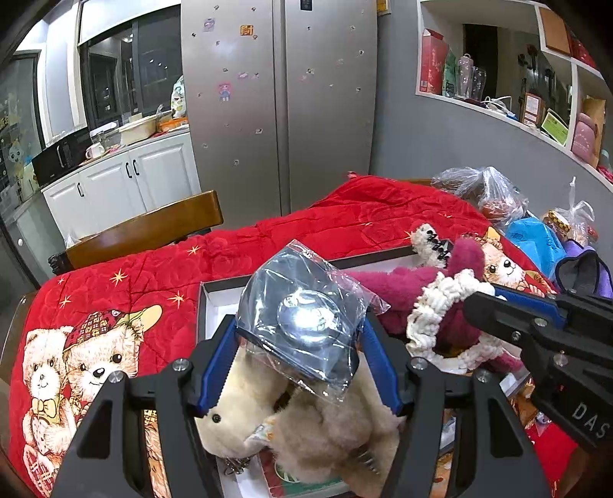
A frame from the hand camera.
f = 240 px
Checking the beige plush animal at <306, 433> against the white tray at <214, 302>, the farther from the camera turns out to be the white tray.
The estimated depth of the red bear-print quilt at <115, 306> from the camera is 9 inches.
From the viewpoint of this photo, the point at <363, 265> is 10 inches away.
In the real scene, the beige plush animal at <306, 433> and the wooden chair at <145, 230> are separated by 19 inches, point to point.
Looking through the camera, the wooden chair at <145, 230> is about 16 inches away.
